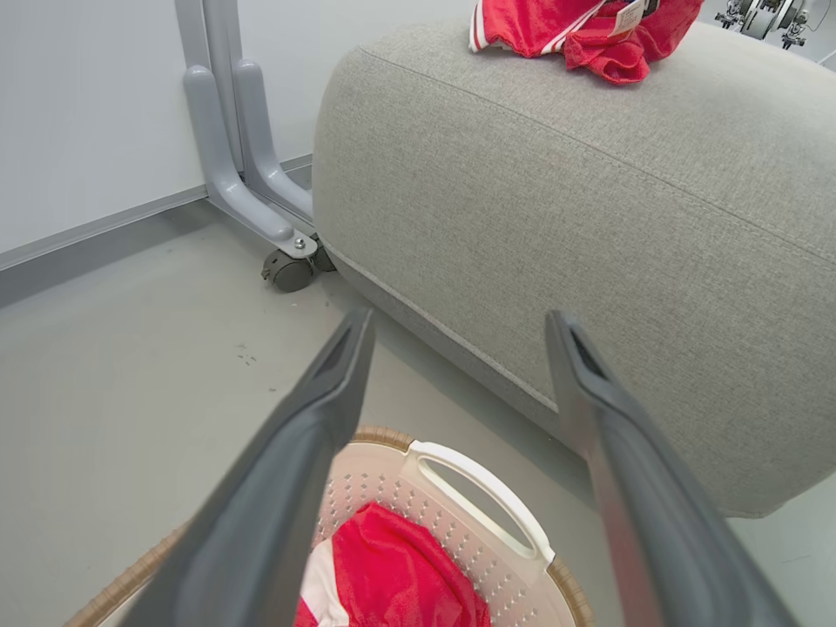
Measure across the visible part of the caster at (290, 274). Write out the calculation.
Real span ≈ 6.4 cm
Edges: (263, 265), (310, 281)
Apparent span = √((310 - 263)² + (281 - 265)²) = 50 px
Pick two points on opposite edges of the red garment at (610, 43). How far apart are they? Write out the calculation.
Real span ≈ 8.9 cm
Edges: (565, 45), (680, 40)
Apparent span = √((680 - 565)² + (45 - 40)²) = 115 px
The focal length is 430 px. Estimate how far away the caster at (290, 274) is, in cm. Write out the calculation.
Distance from the camera = focal length × real span / apparent span = 430 × 6.4 / 50 = 55.0 cm
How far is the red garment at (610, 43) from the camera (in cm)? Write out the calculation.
Distance from the camera = focal length × real span / apparent span = 430 × 8.9 / 115 = 33.3 cm
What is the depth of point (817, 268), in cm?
24.9
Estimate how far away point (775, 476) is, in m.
0.300
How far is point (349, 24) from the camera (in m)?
0.661
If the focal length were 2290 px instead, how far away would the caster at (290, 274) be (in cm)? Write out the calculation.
Distance from the camera = focal length × real span / apparent span = 2290 × 6.4 / 50 = 293.1 cm
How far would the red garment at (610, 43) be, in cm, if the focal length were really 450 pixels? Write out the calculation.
Distance from the camera = focal length × real span / apparent span = 450 × 8.9 / 115 = 34.8 cm
